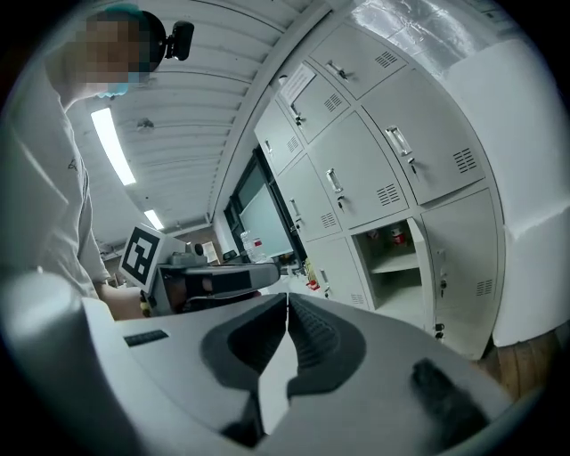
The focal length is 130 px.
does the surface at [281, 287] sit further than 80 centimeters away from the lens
Yes
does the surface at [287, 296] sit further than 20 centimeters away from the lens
No
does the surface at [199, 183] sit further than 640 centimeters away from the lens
No
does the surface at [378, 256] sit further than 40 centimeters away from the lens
Yes
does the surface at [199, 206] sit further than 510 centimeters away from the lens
No
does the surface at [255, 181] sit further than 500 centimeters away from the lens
No
